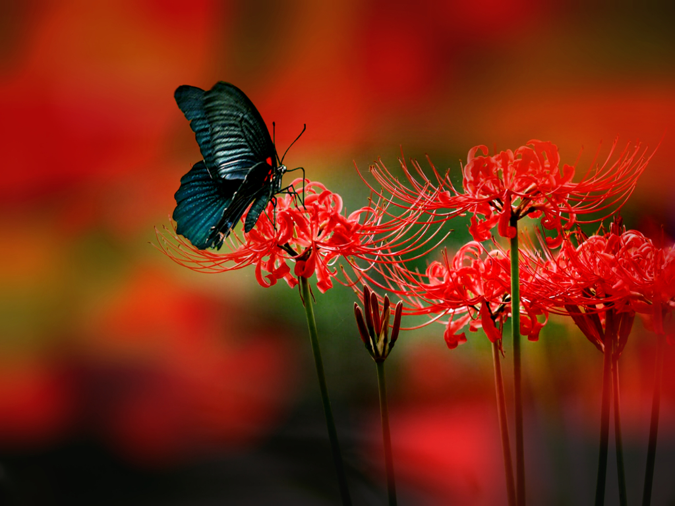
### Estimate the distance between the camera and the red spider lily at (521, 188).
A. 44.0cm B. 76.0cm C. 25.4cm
A. 44.0cm

